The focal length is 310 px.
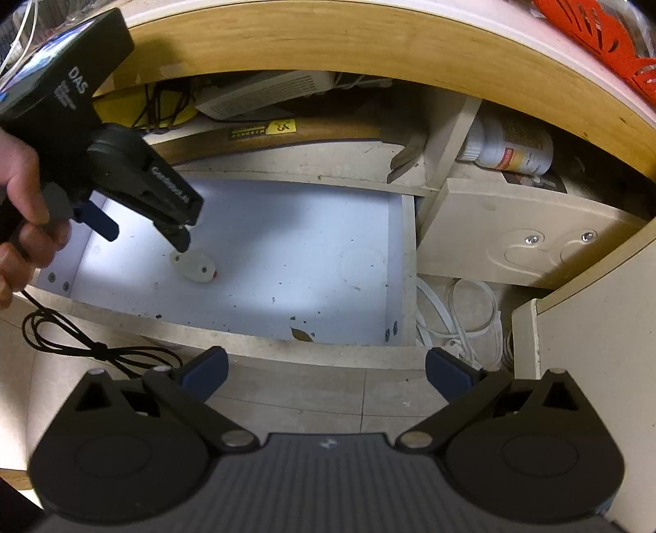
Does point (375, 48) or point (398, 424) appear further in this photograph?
point (398, 424)

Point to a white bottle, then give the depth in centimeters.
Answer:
(509, 148), 22.8 centimeters

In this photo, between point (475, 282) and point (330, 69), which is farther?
point (475, 282)

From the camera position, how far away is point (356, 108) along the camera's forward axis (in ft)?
0.871

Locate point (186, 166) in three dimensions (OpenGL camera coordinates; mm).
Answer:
(-136, 110, -260)

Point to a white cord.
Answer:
[455, 324]

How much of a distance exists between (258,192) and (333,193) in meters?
0.089

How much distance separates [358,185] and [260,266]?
0.131 meters

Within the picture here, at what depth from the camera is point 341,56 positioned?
137 millimetres

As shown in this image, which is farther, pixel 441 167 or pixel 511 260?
pixel 511 260

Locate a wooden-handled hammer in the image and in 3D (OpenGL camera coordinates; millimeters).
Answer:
(312,131), at (-14, 134, -254)

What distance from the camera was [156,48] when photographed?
124 millimetres

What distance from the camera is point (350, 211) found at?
34.1cm

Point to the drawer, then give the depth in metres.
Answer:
(320, 254), 0.321 metres

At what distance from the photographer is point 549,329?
0.272 meters

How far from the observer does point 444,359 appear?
11.0 cm

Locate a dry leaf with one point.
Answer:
(301, 334)

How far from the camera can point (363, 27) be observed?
117mm

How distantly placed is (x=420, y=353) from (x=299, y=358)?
77 mm

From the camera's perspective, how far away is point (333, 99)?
0.272 meters

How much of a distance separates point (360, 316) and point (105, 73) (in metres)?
0.284

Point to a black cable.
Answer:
(82,349)

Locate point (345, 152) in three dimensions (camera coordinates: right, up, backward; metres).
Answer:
(0.017, 0.119, -0.268)
